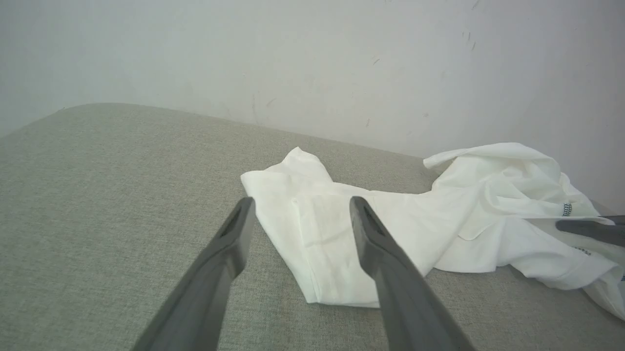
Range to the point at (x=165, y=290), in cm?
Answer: 15.9 cm, roughly.
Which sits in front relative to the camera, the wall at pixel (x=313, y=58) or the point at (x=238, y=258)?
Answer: The point at (x=238, y=258) sits closer.
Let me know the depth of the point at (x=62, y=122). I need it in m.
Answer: Roughly 0.316 m.
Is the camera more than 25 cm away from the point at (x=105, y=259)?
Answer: Nope.
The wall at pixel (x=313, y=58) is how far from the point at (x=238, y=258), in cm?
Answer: The distance is about 49.6 cm.
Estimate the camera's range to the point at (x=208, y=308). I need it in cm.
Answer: Its depth is about 6.2 cm.
